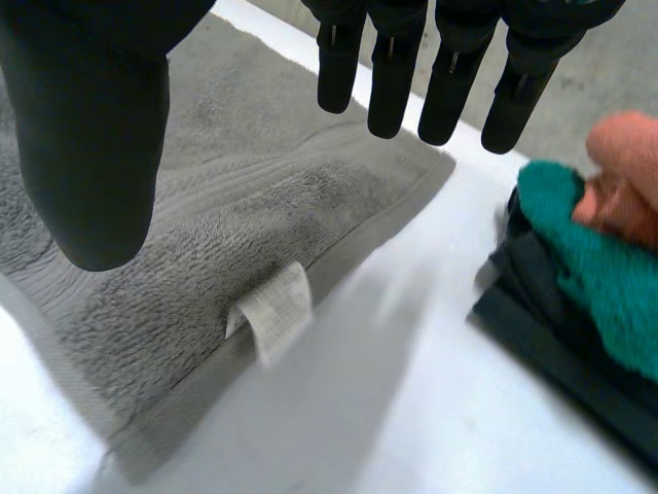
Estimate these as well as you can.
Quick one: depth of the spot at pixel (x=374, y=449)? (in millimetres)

approx. 168mm

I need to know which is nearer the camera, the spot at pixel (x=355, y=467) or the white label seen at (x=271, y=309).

the spot at pixel (x=355, y=467)

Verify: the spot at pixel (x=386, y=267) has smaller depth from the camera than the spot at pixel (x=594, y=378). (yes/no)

no

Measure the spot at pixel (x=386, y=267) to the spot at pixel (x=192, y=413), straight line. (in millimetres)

approx. 150mm

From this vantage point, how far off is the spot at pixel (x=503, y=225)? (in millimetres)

approx. 372mm

